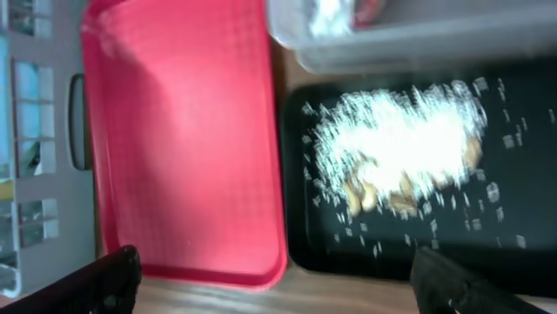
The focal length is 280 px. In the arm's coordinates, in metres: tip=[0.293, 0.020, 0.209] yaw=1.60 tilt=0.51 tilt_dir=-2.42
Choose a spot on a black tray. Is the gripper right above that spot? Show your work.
Black tray: at (519, 269)
Where the gripper would land: (346, 182)
Gap right in the image ≈ 0.149 m
Gap up in the image ≈ -0.069 m
Image right, in the arm's axes = (cos(yaw), sin(yaw)) = (cos(1.60), sin(1.60)) = (-0.029, 1.000)
Image up, in the arm's axes = (-sin(yaw), cos(yaw)) = (-1.000, -0.029)
Move = gap right · image right + gap up · image up = 0.149 · (-0.029, 1.000) + (-0.069) · (-1.000, -0.029) = (0.065, 0.151) m
Goal = tip + move = (0.293, 0.020) + (0.065, 0.151) = (0.358, 0.171) m
Length of the move = √(0.065² + 0.151²) = 0.164 m
Lined up (within 0.02 m)? 0.164 ≥ 0.02, so no
